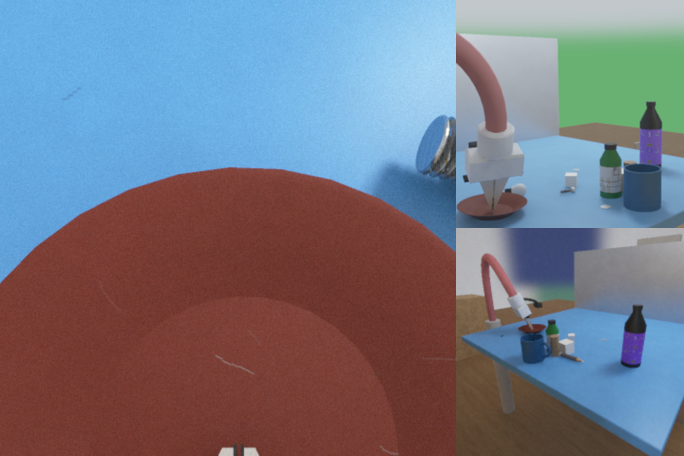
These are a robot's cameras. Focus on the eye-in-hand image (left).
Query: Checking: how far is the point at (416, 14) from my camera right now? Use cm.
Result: 13.4 centimetres
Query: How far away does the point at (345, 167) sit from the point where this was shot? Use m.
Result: 0.127 metres
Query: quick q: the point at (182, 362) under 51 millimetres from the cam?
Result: No
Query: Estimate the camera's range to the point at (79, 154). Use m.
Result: 0.128 metres
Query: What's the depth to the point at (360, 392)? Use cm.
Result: 11.4 centimetres
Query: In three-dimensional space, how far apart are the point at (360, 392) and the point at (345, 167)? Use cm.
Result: 6.6 centimetres
